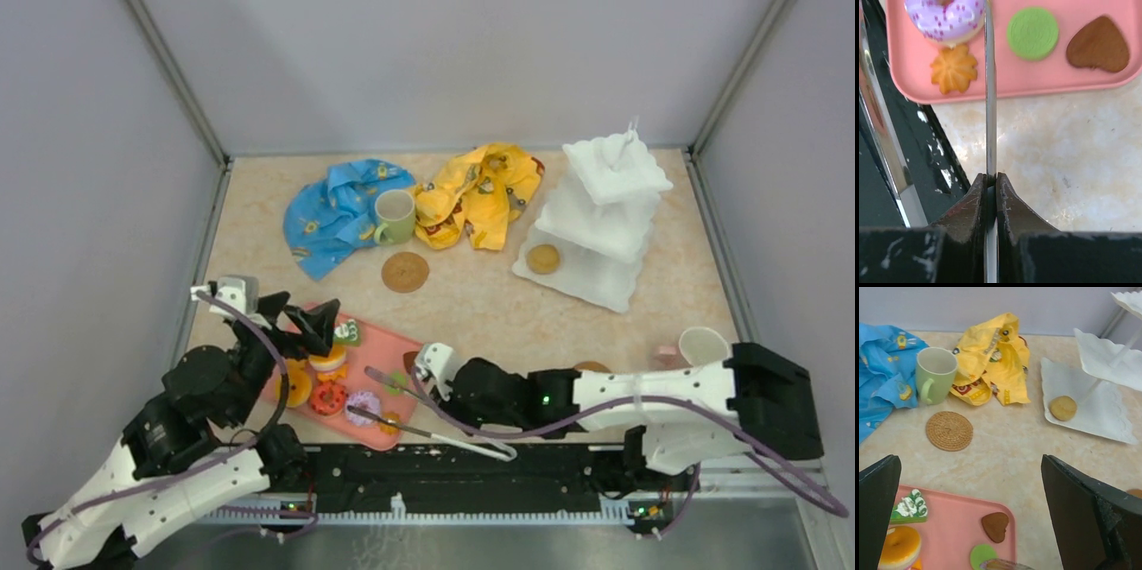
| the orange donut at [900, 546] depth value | 32.5 centimetres |
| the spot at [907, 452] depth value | 46.4 centimetres |
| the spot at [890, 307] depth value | 63.1 centimetres |
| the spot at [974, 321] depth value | 76.6 centimetres |
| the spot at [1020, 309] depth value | 79.8 centimetres |
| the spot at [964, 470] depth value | 48.3 centimetres |
